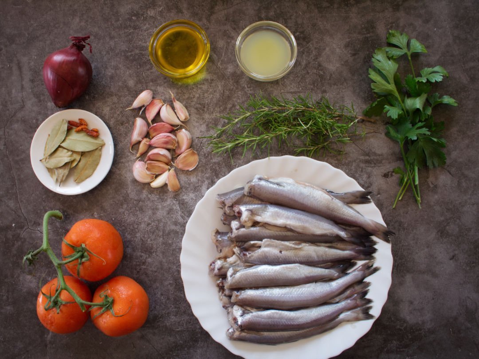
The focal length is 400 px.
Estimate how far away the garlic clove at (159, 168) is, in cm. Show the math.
Edge pixels: (145, 166), (169, 168)
Real size ≈ 3.1 cm
Size in the image = √((169 - 145)² + (168 - 166)²) = 24 px
Distance = focal length · real size / size in the image = 400 · 3.1 / 24 = 51.7 cm
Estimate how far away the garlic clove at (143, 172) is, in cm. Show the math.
Edge pixels: (135, 162), (150, 182)
Real size ≈ 3.3 cm
Size in the image = √((150 - 135)² + (182 - 162)²) = 25 px
Distance = focal length · real size / size in the image = 400 · 3.3 / 25 = 52.8 cm
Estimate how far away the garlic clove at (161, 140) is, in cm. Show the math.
Edge pixels: (149, 142), (177, 144)
Real size ≈ 3.6 cm
Size in the image = √((177 - 149)² + (144 - 142)²) = 28 px
Distance = focal length · real size / size in the image = 400 · 3.6 / 28 = 51.4 cm
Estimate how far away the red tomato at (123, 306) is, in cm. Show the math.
Edge pixels: (118, 275), (118, 336)
Real size ≈ 7.0 cm
Size in the image = 336 - 275 = 61 px
Distance = focal length · real size / size in the image = 400 · 7.0 / 61 = 45.9 cm
